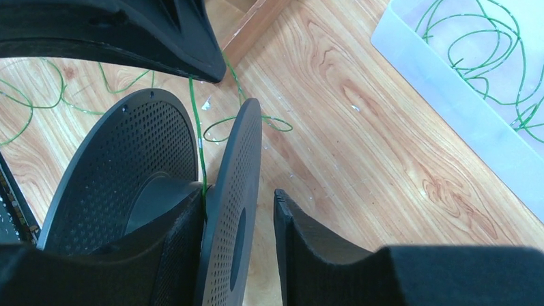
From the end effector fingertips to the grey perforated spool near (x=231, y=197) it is 2 centimeters.
